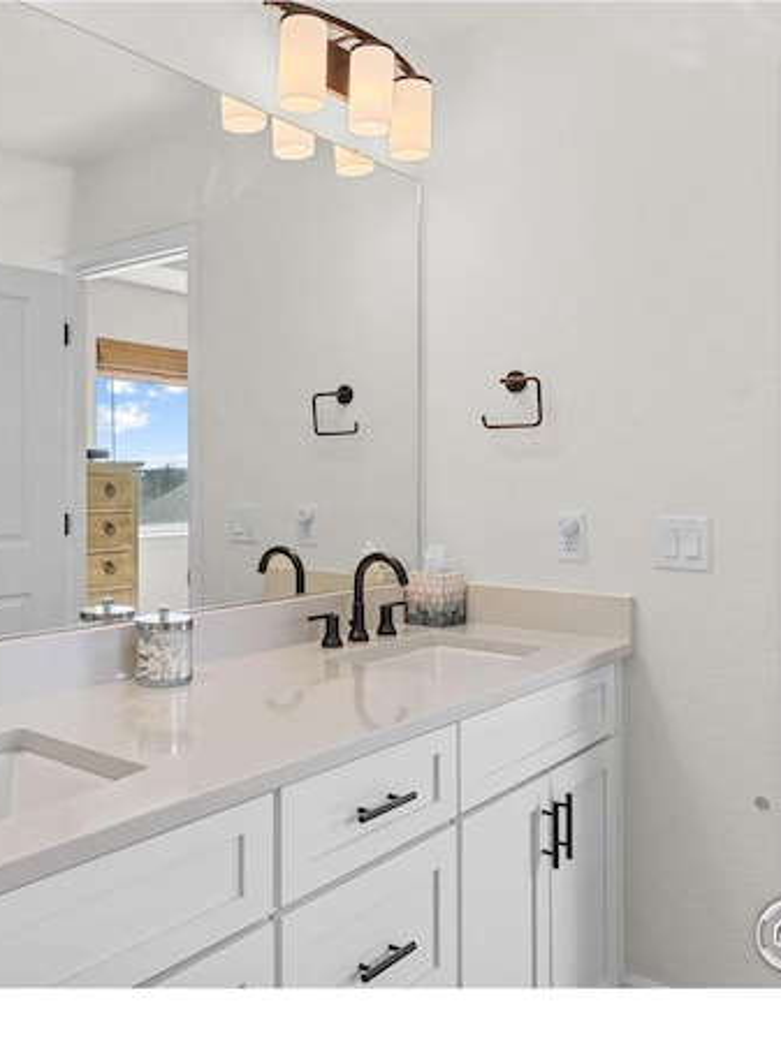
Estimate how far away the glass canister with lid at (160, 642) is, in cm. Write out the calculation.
Edges: (163, 607), (163, 687)
True span ≈ 14.8 cm
Span in the image = 687 − 607 = 80 px
Focal length ≈ 950 px
Distance = focal length × true span / span in the image = 950 × 14.8 / 80 = 175.8 cm
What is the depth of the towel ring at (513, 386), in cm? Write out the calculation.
Edges: (480, 417), (544, 416)
True span ≈ 15.6 cm
Span in the image = √((544 − 480)² + (417 − 416)²) = 64 px
Distance = focal length × true span / span in the image = 950 × 15.6 / 64 = 231.6 cm
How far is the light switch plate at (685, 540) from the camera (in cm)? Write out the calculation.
Edges: (653, 544), (711, 544)
True span ≈ 12.6 cm
Span in the image = 711 − 653 = 58 px
Distance = focal length × true span / span in the image = 950 × 12.6 / 58 = 206.4 cm
